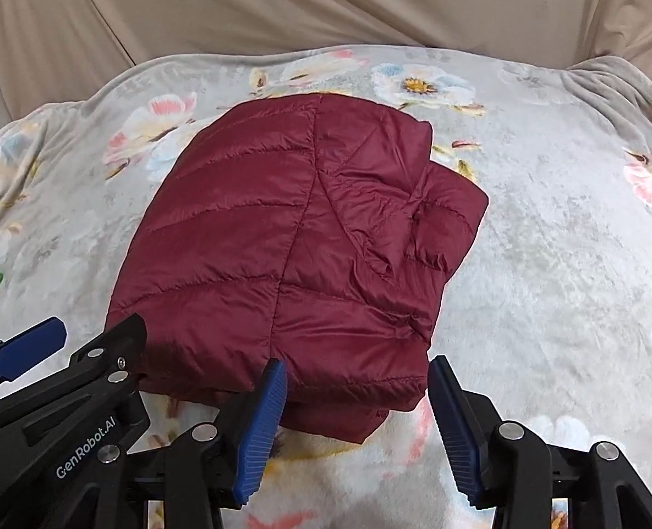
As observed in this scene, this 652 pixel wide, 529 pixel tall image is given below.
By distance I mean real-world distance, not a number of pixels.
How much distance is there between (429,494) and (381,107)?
0.308 meters

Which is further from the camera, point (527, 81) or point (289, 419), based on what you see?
point (527, 81)

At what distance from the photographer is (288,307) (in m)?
0.190

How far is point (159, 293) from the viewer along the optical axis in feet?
0.683

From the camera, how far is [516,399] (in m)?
0.221

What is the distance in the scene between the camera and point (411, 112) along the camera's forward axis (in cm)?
46.8

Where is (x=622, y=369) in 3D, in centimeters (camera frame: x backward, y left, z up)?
(-21.2, -27.1, -9.4)

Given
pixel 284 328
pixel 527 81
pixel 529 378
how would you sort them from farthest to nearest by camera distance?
pixel 527 81, pixel 529 378, pixel 284 328

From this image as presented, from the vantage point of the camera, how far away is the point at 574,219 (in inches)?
13.13

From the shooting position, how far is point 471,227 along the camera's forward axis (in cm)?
25.5

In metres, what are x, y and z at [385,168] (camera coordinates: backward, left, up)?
(-0.250, -0.044, 0.074)

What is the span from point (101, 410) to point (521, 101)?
65.8 centimetres

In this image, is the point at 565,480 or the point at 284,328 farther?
the point at 284,328

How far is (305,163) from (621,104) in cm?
63.8

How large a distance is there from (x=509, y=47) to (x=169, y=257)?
747 millimetres

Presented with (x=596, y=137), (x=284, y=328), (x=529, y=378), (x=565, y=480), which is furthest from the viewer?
(x=596, y=137)

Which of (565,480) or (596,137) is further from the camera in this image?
(596,137)

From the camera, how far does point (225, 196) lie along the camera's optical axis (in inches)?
9.23

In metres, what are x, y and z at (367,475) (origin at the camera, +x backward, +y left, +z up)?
(-0.200, -0.026, -0.145)

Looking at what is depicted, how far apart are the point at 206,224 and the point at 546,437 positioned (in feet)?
0.980

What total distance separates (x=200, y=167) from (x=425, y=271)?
200 mm

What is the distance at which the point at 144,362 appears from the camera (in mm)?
198

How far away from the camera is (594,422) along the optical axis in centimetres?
19.2
